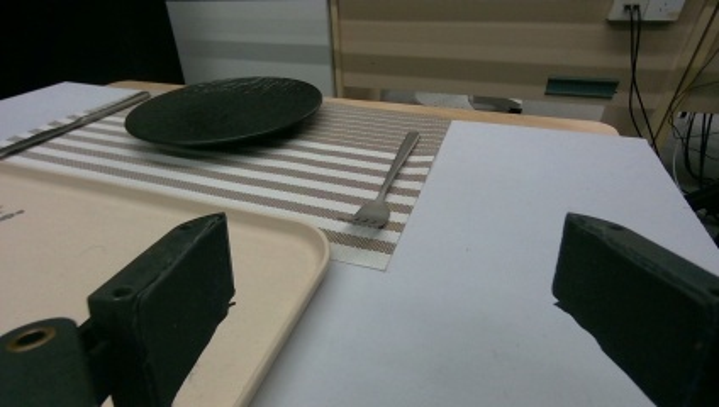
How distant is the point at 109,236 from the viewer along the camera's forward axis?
0.248 metres

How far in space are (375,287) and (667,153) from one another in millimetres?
1534

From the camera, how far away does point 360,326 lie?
0.615 feet

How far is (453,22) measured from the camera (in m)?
1.271

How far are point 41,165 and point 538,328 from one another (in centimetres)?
43.3

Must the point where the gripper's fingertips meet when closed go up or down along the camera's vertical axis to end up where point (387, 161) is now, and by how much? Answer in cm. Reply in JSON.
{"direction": "up", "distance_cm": 4.3}

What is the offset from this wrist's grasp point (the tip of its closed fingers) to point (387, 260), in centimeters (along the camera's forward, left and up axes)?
(11.4, -0.9, -2.9)

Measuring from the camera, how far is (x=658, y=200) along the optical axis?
0.892 ft

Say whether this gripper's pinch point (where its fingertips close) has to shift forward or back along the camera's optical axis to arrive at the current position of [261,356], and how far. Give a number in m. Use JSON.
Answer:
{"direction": "forward", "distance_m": 0.059}

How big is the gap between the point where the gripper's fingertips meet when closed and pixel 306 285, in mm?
98

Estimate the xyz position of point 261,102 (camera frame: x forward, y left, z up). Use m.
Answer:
(0.434, 0.114, 0.118)

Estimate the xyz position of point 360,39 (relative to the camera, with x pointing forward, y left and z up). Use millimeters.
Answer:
(1405, -6, 623)

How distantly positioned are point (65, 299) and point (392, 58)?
138.0cm

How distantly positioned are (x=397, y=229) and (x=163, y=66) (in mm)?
1368

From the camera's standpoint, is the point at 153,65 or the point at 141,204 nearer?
the point at 141,204

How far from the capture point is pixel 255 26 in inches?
59.01

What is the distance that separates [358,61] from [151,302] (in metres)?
1.511

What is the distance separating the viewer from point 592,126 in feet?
1.429

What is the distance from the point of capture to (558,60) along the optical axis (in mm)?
1229

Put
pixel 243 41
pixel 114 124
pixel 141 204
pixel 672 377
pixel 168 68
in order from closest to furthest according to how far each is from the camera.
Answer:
pixel 672 377, pixel 141 204, pixel 114 124, pixel 168 68, pixel 243 41

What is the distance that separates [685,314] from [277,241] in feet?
0.678

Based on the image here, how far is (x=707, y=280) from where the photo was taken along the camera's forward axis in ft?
0.209

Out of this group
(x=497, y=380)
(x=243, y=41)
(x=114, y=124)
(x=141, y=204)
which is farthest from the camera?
(x=243, y=41)

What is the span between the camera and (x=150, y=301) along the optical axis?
6.1 cm

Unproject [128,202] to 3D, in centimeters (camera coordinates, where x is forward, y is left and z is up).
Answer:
(28.2, 17.7, 0.0)

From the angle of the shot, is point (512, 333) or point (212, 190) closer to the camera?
point (512, 333)

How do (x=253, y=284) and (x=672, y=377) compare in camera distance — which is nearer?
(x=672, y=377)
